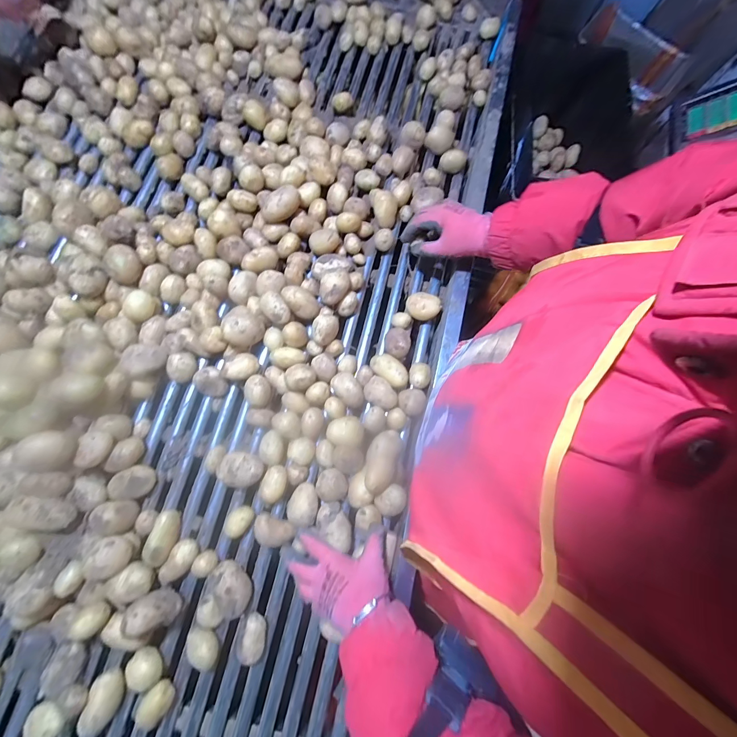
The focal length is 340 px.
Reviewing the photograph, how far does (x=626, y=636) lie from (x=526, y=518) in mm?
57

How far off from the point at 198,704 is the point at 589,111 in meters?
1.550

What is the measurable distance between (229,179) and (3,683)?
787 mm

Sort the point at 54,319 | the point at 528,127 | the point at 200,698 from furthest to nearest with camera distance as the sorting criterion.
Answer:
1. the point at 528,127
2. the point at 54,319
3. the point at 200,698

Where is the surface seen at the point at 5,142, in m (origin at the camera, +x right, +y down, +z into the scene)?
(-0.650, -0.405, 0.608)

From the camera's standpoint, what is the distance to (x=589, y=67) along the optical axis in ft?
2.852

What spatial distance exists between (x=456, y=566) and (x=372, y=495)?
0.271m

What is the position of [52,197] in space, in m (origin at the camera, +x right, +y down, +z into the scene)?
(-0.540, -0.293, 0.580)

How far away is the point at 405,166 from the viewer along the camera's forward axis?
61.7 cm

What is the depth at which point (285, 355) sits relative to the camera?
523 millimetres

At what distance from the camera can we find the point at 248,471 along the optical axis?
466 millimetres

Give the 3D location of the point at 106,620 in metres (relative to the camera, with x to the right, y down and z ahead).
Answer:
(-0.328, 0.315, 0.426)

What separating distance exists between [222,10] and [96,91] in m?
0.306

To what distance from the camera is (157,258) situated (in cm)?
54.5

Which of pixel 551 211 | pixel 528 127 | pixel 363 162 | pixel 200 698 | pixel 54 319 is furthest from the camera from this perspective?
pixel 528 127

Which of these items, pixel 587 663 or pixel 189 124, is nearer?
pixel 587 663

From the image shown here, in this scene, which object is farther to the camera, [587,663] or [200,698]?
[200,698]

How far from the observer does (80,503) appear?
1.443 ft

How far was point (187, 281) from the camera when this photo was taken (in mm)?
556

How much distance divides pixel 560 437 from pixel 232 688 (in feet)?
1.742

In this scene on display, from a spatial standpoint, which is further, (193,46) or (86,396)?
(193,46)

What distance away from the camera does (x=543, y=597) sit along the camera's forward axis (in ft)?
0.524

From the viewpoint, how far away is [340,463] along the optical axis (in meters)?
0.490
